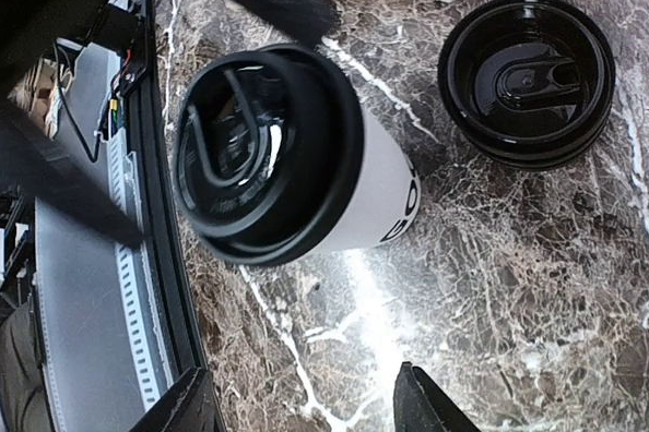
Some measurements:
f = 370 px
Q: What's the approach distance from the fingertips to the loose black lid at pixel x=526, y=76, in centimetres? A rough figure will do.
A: 11 cm
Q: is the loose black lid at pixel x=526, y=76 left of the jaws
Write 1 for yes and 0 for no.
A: 0
